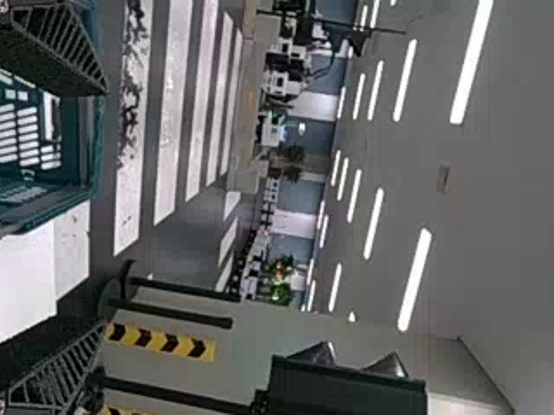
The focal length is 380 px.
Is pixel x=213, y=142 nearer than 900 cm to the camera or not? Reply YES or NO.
YES
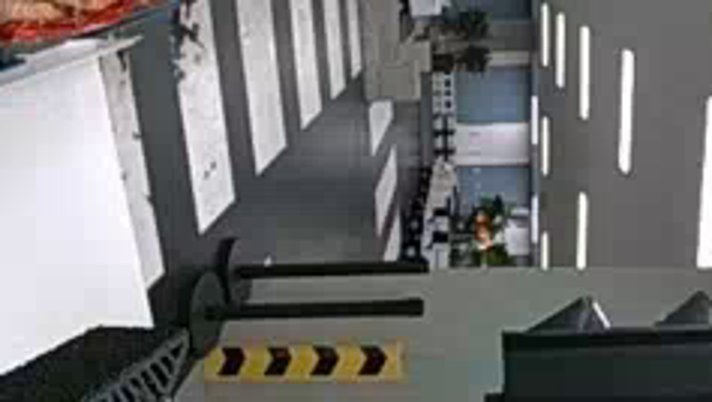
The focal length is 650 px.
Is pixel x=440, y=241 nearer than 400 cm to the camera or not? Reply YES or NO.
NO
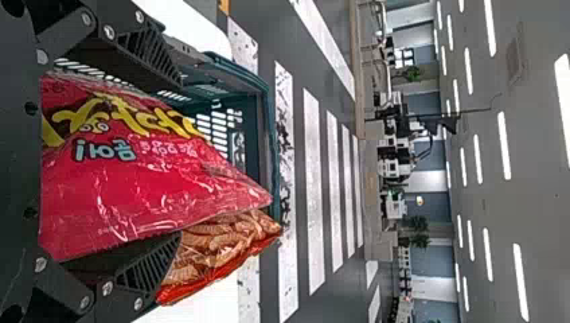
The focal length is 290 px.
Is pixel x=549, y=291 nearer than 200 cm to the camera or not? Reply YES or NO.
NO
